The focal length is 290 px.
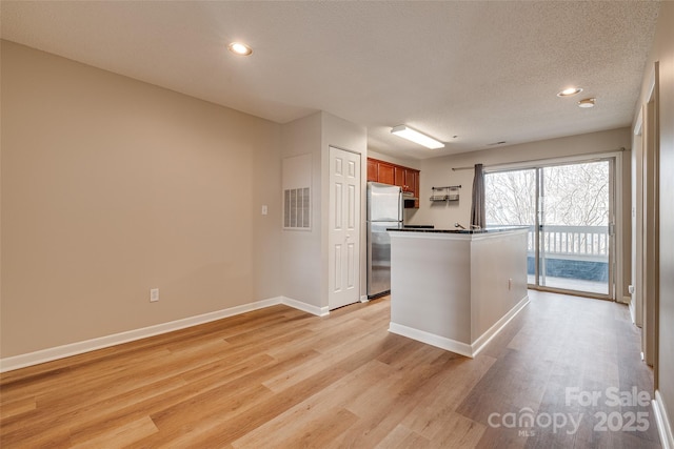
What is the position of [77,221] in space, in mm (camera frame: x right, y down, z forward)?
(-2237, -27, 2527)

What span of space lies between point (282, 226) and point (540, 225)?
4.23 meters

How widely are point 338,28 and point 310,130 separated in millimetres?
1712

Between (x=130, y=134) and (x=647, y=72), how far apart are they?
4.58 meters

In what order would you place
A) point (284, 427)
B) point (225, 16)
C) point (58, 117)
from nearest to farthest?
point (284, 427)
point (225, 16)
point (58, 117)

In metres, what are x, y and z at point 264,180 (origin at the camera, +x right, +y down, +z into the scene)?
(-0.96, -0.59, 3.92)

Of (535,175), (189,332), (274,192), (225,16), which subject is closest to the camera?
(225,16)

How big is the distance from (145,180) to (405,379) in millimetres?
2963

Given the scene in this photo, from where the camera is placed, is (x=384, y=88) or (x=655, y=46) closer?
(x=655, y=46)

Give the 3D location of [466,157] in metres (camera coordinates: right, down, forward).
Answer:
(2.52, -1.31, 5.72)

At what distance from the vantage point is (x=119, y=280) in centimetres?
275

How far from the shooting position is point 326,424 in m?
1.67

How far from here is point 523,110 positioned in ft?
11.7

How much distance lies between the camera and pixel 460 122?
3992mm

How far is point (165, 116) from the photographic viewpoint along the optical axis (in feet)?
9.95

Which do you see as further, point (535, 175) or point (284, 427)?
point (535, 175)

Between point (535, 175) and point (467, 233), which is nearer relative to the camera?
point (467, 233)

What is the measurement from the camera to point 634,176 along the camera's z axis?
11.5 feet

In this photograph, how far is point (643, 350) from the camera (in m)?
2.41

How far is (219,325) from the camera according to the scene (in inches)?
128

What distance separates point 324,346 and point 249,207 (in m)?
1.98

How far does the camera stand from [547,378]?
215 cm

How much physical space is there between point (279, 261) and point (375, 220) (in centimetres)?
151
